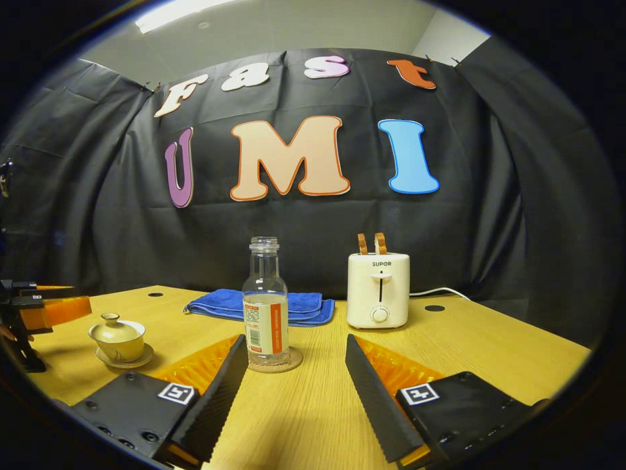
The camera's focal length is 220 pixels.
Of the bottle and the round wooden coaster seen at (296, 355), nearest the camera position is the bottle.
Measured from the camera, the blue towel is 0.465 m away.
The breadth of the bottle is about 0.054 m.
